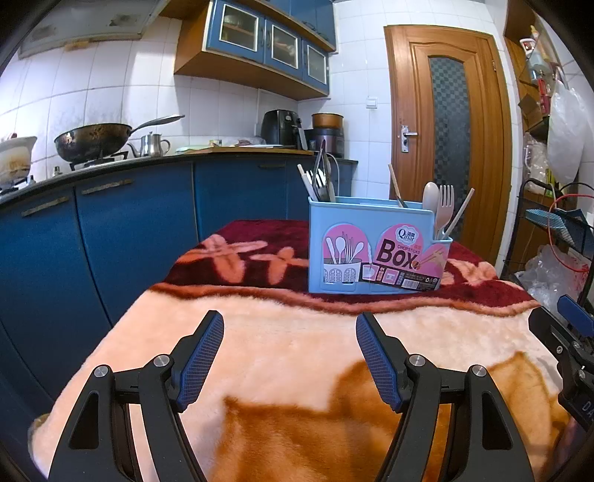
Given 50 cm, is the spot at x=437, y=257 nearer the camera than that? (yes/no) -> yes
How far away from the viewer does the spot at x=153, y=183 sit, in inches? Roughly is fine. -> around 22 in
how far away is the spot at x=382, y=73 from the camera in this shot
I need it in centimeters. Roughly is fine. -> around 115 cm
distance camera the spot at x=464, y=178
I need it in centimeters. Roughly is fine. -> around 108 cm
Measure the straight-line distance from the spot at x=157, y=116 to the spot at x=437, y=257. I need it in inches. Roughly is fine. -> around 50 in
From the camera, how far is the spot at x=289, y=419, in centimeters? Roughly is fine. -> around 12 cm
